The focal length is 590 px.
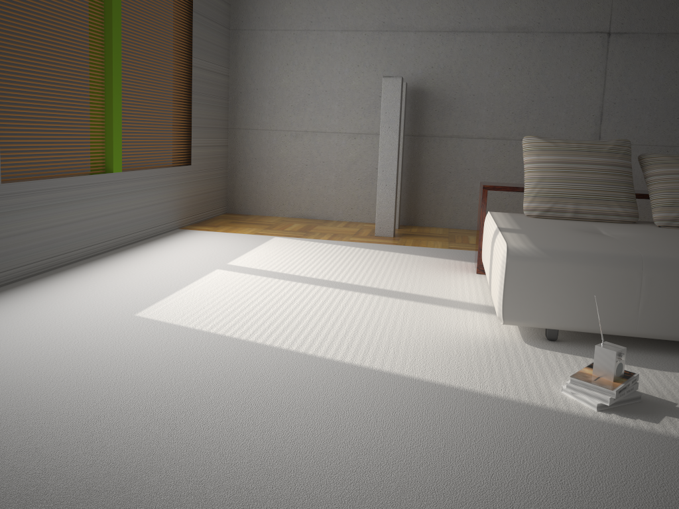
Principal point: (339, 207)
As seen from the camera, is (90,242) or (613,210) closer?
(613,210)

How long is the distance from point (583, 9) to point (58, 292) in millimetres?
5981

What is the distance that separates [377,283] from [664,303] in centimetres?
188

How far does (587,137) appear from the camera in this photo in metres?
6.68

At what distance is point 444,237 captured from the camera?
252 inches

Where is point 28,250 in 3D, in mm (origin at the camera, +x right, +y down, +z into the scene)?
(-2121, 295, 4002)

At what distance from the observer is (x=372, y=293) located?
13.0 ft

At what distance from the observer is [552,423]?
2.23m

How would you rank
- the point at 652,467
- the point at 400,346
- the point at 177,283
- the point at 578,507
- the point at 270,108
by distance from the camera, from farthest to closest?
the point at 270,108 → the point at 177,283 → the point at 400,346 → the point at 652,467 → the point at 578,507

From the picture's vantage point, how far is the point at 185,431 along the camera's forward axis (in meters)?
2.07

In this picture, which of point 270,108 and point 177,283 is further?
point 270,108

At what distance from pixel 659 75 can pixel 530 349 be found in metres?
4.81

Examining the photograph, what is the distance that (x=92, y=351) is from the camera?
109 inches

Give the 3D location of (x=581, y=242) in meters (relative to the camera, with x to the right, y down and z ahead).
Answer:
(1.35, 0.20, 3.26)

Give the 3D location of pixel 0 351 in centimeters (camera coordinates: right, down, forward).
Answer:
(-157, 67, 271)

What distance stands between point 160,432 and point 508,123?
5.71 meters

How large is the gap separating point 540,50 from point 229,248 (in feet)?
13.6

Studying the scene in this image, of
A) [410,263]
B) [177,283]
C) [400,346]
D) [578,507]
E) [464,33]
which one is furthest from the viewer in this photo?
[464,33]

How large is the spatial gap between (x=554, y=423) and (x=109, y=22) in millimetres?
4413

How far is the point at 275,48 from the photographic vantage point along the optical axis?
7.22 m

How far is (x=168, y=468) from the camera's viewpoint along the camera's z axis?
1834 millimetres

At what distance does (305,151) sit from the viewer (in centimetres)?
730
